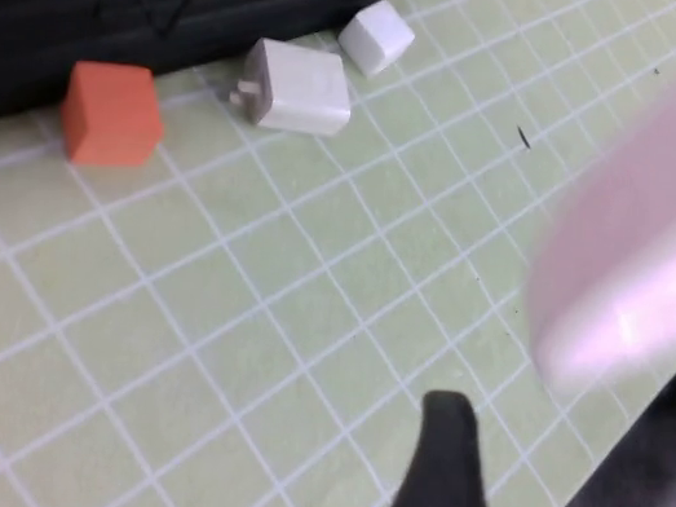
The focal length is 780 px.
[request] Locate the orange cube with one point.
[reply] (111,111)
